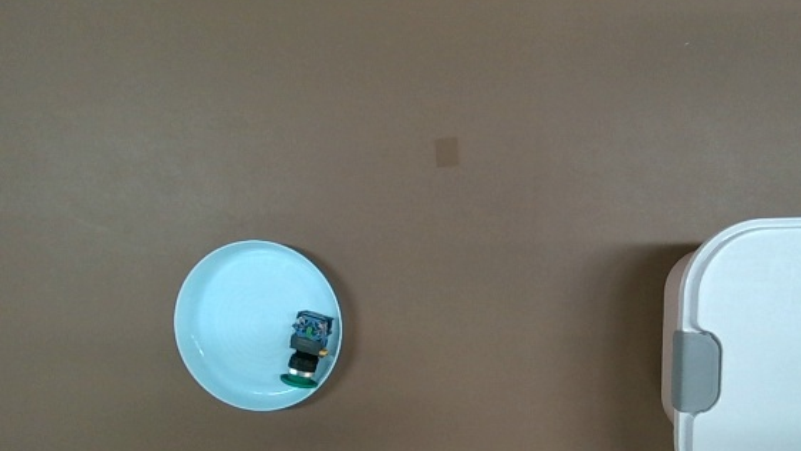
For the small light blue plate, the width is eighteen centimetres.
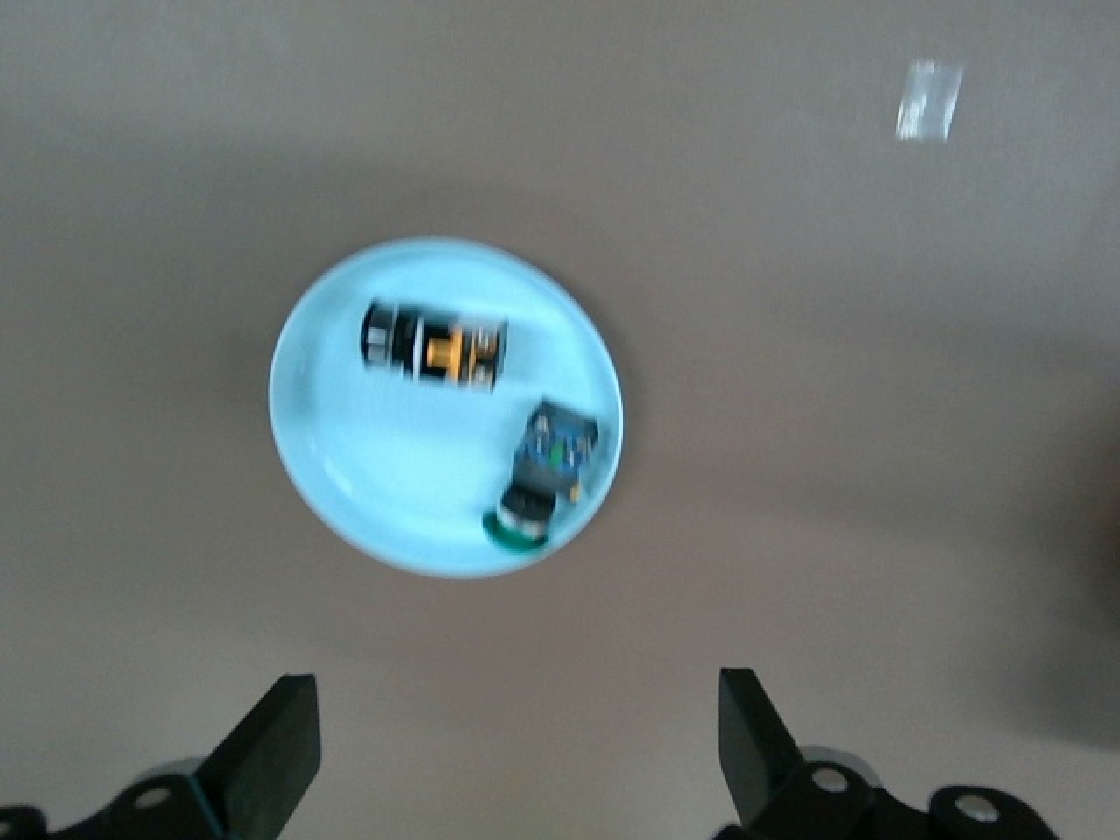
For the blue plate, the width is eighteen centimetres.
